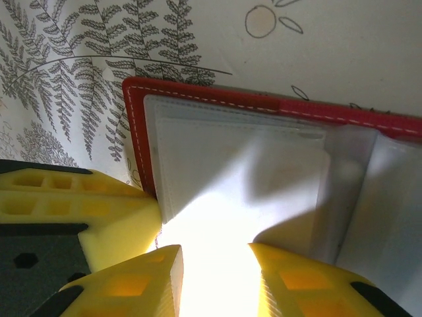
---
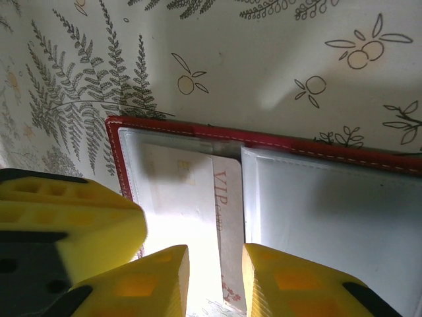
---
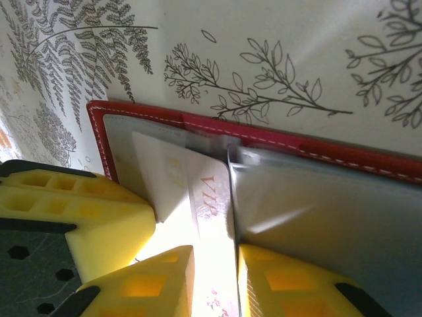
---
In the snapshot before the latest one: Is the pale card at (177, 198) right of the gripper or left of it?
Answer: Left.
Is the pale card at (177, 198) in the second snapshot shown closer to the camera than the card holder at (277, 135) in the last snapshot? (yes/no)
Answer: No.
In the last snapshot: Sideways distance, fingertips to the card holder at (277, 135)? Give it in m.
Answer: 0.016 m right.
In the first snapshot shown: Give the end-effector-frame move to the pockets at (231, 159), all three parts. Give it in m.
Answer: 0.005 m right, 0.036 m up, 0.005 m forward.
